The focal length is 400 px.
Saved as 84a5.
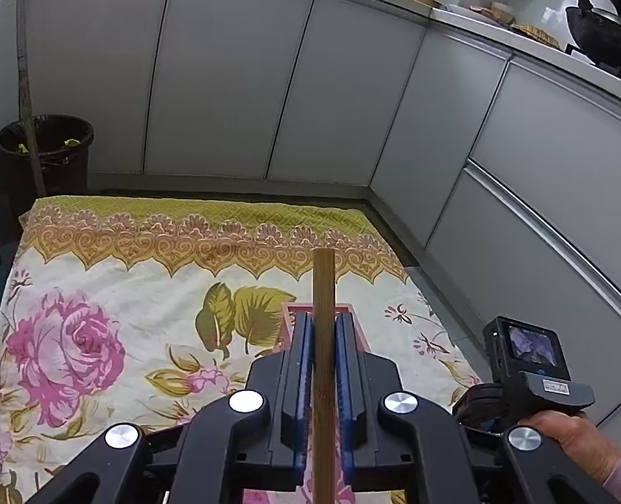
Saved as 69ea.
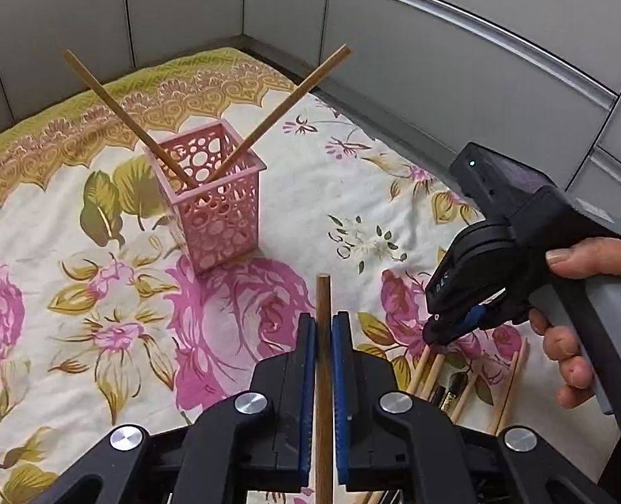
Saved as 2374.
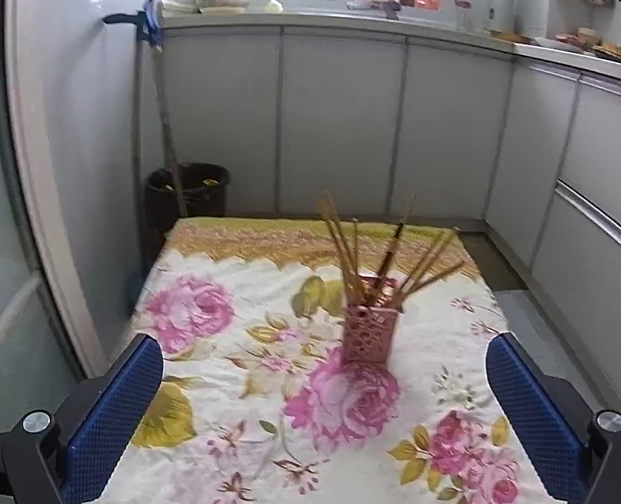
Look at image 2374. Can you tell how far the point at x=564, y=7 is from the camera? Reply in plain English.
It's about 1217 millimeters away.
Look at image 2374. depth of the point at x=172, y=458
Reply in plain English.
386 millimeters or so.
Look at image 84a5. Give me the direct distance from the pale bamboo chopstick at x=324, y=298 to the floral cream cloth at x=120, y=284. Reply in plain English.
430 millimeters or so.
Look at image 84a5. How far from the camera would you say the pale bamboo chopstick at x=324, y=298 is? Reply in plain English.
127 millimeters or so.
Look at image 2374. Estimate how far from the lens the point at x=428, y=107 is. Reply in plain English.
Estimated at 1260 millimeters.
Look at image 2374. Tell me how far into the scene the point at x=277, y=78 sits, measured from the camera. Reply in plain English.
About 1199 millimeters.
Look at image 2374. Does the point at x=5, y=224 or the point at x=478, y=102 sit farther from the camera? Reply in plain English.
Farther: the point at x=478, y=102
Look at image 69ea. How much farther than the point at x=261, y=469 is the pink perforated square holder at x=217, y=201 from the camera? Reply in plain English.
Something like 231 millimeters.
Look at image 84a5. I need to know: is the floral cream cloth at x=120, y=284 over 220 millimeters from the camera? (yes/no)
Yes.
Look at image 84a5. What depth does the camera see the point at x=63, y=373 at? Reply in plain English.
The point at x=63, y=373 sits about 355 millimeters away.
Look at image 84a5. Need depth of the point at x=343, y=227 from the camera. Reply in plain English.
About 736 millimeters from the camera.
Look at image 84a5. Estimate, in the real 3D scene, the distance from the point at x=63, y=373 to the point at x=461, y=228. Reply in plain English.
Best guess: 1009 millimeters.
